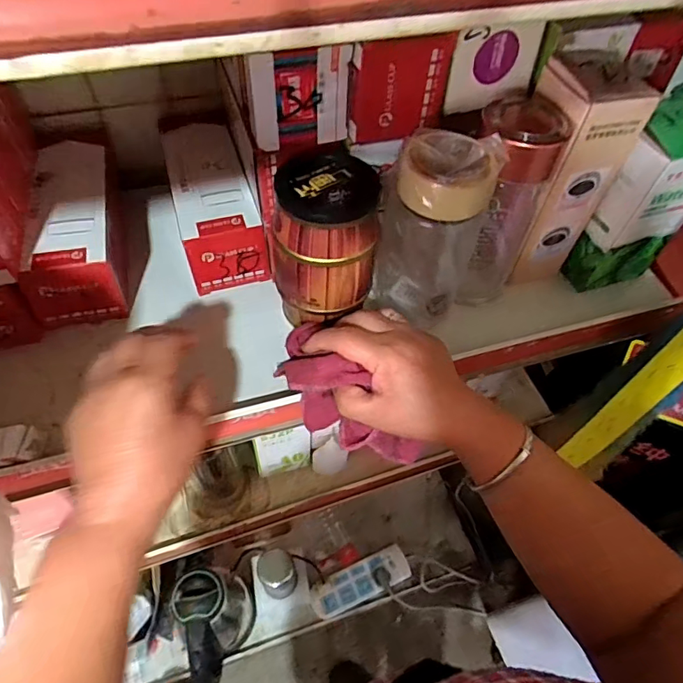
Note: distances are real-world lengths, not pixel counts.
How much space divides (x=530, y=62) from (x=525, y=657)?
108.5cm

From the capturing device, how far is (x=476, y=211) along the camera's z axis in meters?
0.35

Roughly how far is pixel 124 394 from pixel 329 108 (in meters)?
0.24

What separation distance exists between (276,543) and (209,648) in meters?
0.28

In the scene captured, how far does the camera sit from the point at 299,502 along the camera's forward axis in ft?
2.13

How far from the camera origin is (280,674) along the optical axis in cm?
109.2

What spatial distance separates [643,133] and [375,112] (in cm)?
20.1

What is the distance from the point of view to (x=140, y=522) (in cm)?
25.9

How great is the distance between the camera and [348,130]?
1.213 ft

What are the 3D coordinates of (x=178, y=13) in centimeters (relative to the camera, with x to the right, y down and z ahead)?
(-3.9, -7.8, 11.7)

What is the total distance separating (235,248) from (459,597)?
108.0cm

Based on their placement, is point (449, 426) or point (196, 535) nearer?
point (449, 426)

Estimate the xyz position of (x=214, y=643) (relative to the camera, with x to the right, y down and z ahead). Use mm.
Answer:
(-225, 537, 874)

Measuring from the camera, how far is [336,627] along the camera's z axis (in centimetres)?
114.9

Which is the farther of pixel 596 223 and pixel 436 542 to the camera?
pixel 436 542

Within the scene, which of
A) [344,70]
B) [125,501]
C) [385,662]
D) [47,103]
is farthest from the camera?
[385,662]

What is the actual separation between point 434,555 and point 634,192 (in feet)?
3.26

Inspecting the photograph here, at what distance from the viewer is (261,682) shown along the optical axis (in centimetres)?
107.6

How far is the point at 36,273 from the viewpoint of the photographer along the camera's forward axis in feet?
1.24

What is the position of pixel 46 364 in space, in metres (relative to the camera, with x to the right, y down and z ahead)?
(-0.241, 0.019, 0.402)

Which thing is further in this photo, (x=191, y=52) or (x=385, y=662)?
(x=385, y=662)

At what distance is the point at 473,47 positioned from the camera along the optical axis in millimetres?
345

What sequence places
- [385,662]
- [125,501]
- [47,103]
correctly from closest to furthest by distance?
1. [125,501]
2. [47,103]
3. [385,662]
